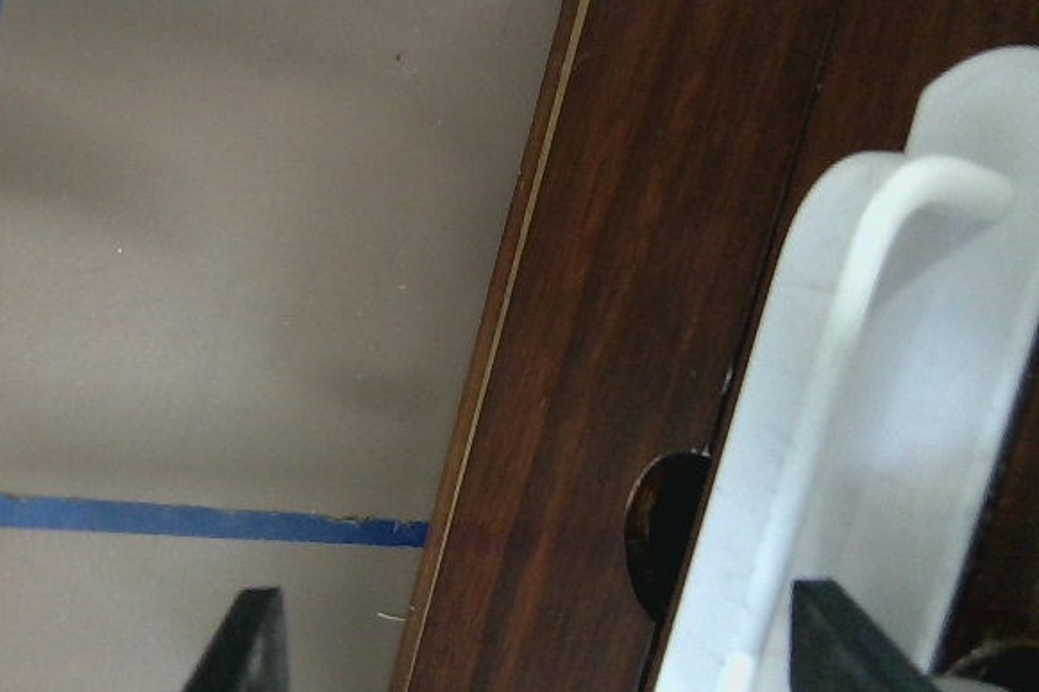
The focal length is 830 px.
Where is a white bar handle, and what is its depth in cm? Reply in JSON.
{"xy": [878, 403], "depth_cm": 12.8}
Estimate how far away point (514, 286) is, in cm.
26.6
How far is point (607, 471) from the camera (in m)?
0.21
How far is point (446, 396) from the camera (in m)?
0.28
